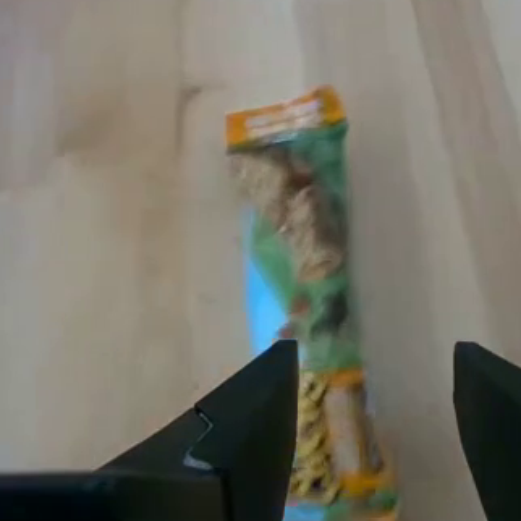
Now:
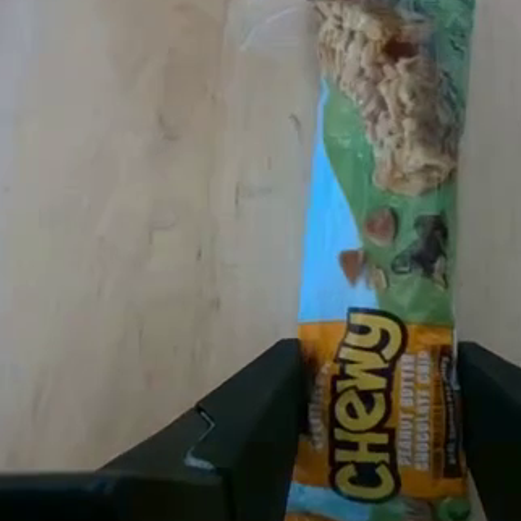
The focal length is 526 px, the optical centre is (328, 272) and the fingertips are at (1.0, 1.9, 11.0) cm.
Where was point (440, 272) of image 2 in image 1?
[346, 332]
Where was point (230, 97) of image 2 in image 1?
[187, 231]
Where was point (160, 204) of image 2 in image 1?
[150, 312]
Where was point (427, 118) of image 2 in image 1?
[322, 226]
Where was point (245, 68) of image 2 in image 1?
[194, 209]
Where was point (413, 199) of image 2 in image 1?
[319, 284]
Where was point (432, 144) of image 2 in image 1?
[328, 243]
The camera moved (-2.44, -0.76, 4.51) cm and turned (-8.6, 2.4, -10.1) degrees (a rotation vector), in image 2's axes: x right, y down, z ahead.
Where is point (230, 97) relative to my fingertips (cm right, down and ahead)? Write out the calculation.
In image 1: (187, 231)
Lens distortion: small
Corrected for the turn = (187, 231) rotated by (8.6, -2.4, 10.1) degrees = (176, 122)
Parallax in x = 176 − 230 = -54 px
Pixels from centre = 176 − 328 = -152 px
Depth = (focal length × move right − pixels from centre × move ahead) ÷ parallax = (526 × (-2.44) − (-152) × 4.51) ÷ (-54) = (-1283.44 − (-685.52)) ÷ (-54) = -597.92 ÷ (-54) = 11.1 cm
Right of the camera = (x − centre x) × depth ÷ focal length = (230 − 328) × 11.1 ÷ 526 = -2.1 cm
Down from the camera = (y − centre y) × depth ÷ focal length = (97 − 272) × 11.1 ÷ 526 = -3.7 cm
Offset = (right, down, depth) − fingertips = (-2.1, -3.7, 11.1) − (1.0, 1.9, 11.0) = (-3.1, -5.6, 0.1) cm
Is that point where the fingertips would close? no
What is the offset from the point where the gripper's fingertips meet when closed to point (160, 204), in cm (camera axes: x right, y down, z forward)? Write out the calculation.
In image 1: (150, 312)
Lens distortion: small
Corrected for the turn = (150, 312) rotated by (8.6, -2.4, 10.1) degrees = (127, 199)
Parallax in x = 127 − 160 = -33 px
Pixels from centre = 127 − 328 = -201 px
Depth = (focal length × move right − pixels from centre × move ahead) ÷ parallax = (526 × (-2.44) − (-201) × 4.51) ÷ (-33) = (-1283.44 − (-906.51)) ÷ (-33) = -376.93 ÷ (-33) = 11.4 cm
Right of the camera = (x − centre x) × depth ÷ focal length = (160 − 328) × 11.4 ÷ 526 = -3.6 cm
Down from the camera = (y − centre y) × depth ÷ focal length = (204 − 272) × 11.4 ÷ 526 = -1.5 cm
Offset = (right, down, depth) − fingertips = (-3.6, -1.5, 11.4) − (1.0, 1.9, 11.0) = (-4.6, -3.4, 0.4) cm
Is that point where the fingertips would close? no
